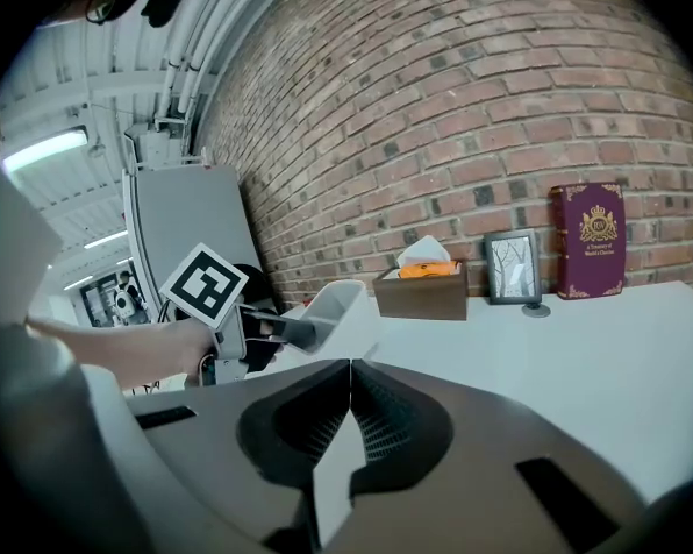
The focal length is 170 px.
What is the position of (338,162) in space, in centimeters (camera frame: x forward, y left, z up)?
(48.5, 2.6, 35.0)

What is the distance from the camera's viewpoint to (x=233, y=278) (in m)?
0.16

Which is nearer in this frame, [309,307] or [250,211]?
[309,307]

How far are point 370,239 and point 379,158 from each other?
0.23 meters

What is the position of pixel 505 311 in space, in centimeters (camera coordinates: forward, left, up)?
(27.7, -31.4, -7.2)

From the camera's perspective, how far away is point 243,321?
0.18m

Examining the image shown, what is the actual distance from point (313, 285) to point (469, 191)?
65.2 cm

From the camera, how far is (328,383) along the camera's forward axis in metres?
0.08

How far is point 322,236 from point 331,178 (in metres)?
0.20

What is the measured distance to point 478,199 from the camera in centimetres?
31.0

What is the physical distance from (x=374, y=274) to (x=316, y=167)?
0.41 m

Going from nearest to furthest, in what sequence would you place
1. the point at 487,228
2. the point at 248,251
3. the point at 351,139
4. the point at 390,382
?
the point at 390,382
the point at 487,228
the point at 351,139
the point at 248,251

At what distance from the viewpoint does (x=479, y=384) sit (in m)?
0.17

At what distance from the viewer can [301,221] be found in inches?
26.55

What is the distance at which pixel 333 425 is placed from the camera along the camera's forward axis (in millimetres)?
87

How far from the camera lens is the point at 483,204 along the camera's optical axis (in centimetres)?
30.7

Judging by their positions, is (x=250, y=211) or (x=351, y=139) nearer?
(x=351, y=139)

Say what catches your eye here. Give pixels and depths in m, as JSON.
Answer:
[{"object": "bin", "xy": [330, 309], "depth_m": 0.293}]
